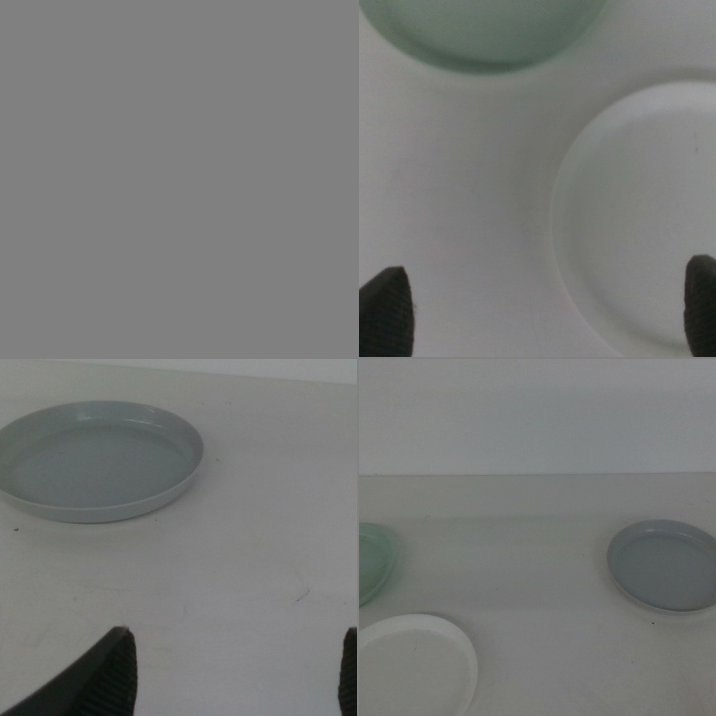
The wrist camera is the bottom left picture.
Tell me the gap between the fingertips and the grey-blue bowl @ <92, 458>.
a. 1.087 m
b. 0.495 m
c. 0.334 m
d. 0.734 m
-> c.
